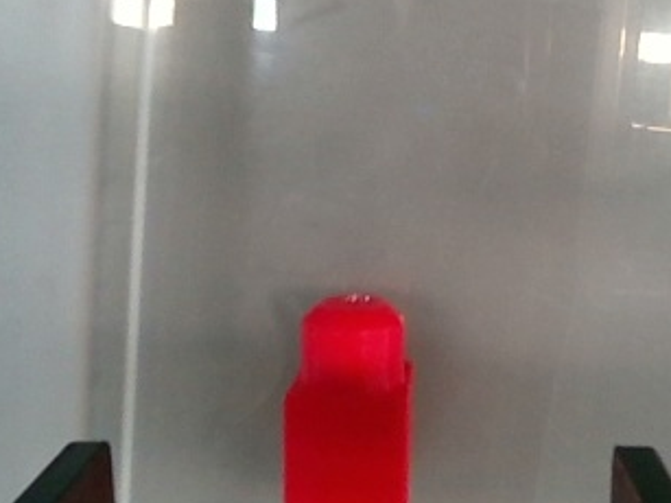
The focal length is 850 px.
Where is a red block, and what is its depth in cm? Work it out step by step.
Location: (348, 405)
Edge pixels: (284, 416), (409, 420)
Size in pixels = √((409 − 284)² + (420 − 416)²) = 125 px
Real size ≈ 3.0 cm
Distance from the camera = focal length × real size / size in pixels = 850 × 3.0 / 125 = 20.4 cm
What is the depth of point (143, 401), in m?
0.247
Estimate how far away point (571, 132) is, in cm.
23.4
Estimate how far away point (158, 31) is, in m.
0.235
